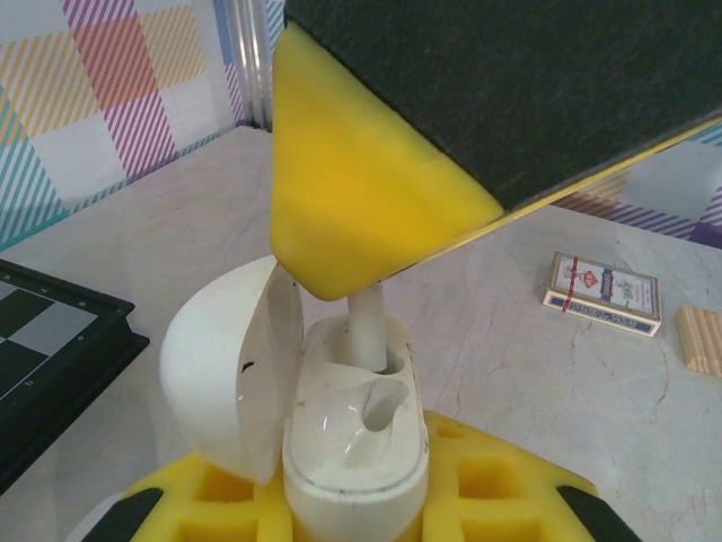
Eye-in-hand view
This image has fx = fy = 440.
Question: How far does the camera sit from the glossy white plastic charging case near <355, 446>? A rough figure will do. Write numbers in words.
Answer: Fifty-seven millimetres.

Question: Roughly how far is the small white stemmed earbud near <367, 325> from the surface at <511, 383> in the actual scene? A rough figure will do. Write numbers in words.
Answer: Two hundred eighty-three millimetres.

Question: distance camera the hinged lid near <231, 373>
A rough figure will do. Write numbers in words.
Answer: Fifty millimetres.

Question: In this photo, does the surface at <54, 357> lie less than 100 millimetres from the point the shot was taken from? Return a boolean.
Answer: False

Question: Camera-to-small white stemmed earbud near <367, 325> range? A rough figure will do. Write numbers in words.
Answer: Seventy-seven millimetres.

